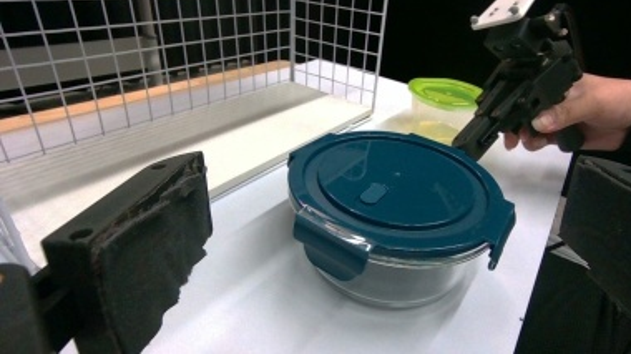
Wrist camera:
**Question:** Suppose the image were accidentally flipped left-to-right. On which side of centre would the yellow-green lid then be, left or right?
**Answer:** left

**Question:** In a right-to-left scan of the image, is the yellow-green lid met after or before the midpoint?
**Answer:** before

